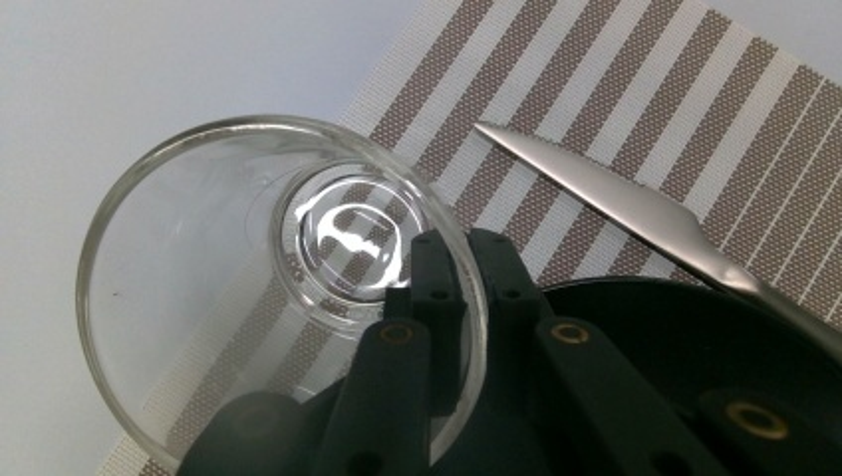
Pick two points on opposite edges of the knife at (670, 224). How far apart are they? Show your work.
True span ≈ 2.1 cm
Opposite edges: (656, 248), (682, 206)
Span in the image = √((682 - 656)² + (248 - 206)²) = 49 px
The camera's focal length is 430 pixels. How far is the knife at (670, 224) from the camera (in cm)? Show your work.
Depth = focal length · true span / span in the image = 430 · 2.1 / 49 = 18.4 cm
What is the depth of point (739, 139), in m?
0.184
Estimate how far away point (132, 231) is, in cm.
17.5
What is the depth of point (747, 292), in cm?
17.2
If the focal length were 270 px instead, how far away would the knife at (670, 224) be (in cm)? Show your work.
Depth = focal length · true span / span in the image = 270 · 2.1 / 49 = 11.6 cm
